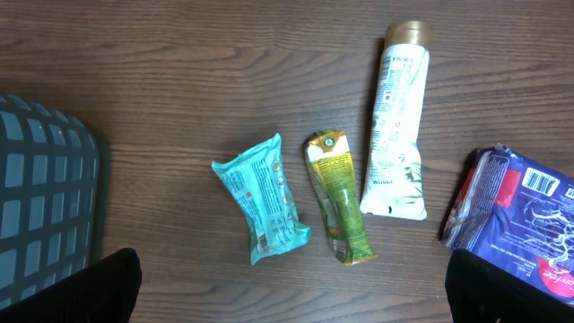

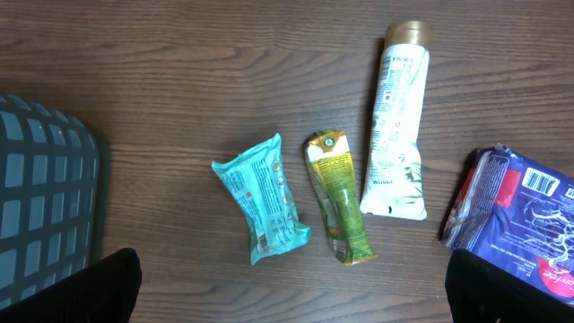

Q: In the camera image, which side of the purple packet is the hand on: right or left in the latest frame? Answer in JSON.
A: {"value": "left"}
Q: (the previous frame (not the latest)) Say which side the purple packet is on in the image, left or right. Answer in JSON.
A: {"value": "right"}
